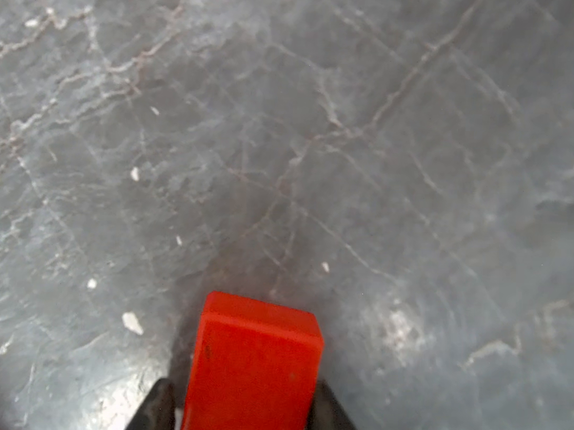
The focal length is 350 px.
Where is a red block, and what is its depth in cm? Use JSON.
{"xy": [258, 350], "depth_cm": 7.9}
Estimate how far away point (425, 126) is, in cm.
8.7
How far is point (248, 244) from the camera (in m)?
0.092
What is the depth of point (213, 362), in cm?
7.9
